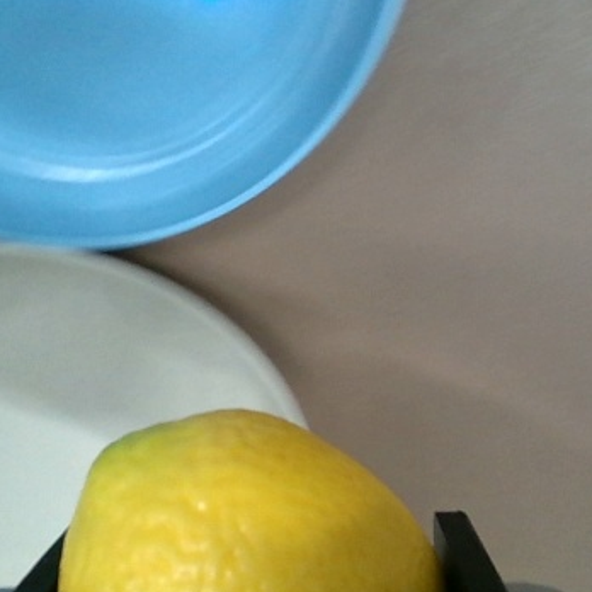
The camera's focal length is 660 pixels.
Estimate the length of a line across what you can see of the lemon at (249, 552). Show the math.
Real size ≈ 7.4 cm
Edges: (63, 552), (432, 552)
Size in pixels = 432 - 63 = 369 px
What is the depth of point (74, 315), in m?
0.235
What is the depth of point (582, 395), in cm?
24.4
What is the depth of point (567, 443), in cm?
25.2
